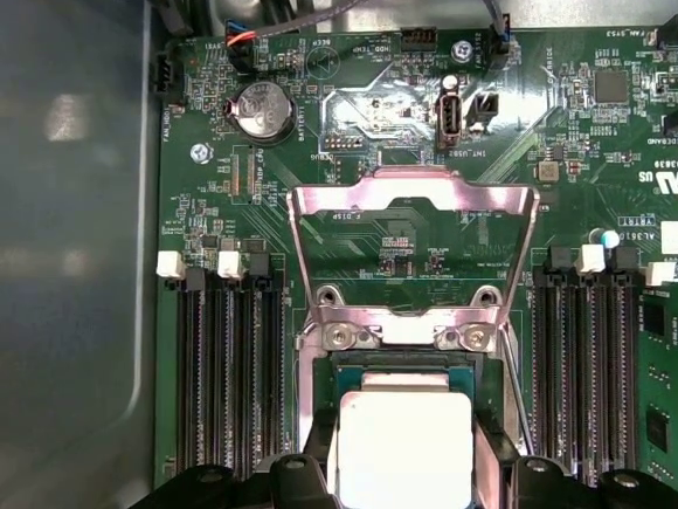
The chip located at (611,83) measures 1.2 centimetres across.
The camera sees the chip located at (611,83) at a depth of 16.2 centimetres.
The green motherboard located at (624,129) and the chip located at (611,83) sit about 1.7 centimetres from each other.
